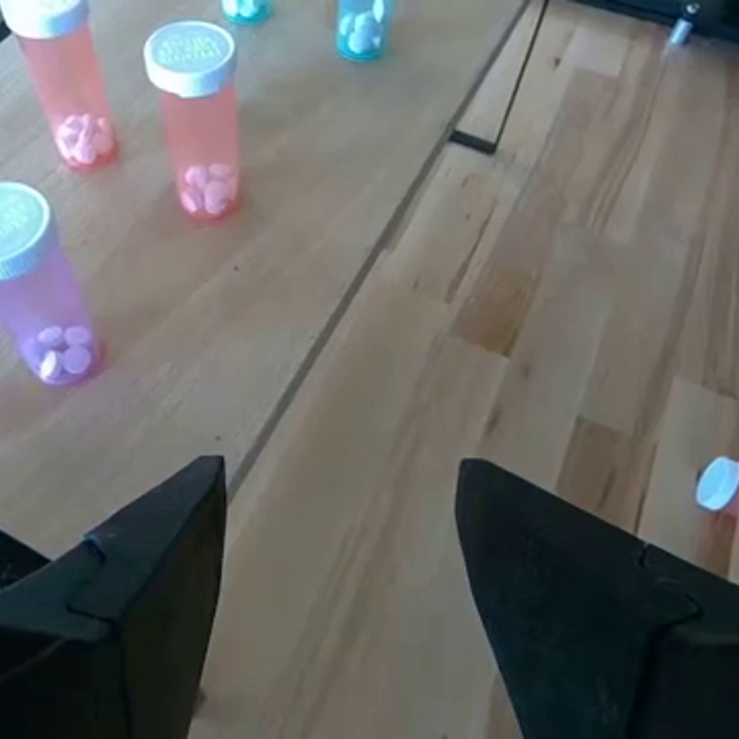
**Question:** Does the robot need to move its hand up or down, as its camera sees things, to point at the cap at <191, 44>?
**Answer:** up

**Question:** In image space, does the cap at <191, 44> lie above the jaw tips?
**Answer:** yes

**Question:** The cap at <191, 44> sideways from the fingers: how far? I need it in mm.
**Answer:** 40 to the left

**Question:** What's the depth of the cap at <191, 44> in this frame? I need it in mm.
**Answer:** 193

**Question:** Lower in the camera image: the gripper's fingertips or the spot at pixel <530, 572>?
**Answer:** the spot at pixel <530, 572>

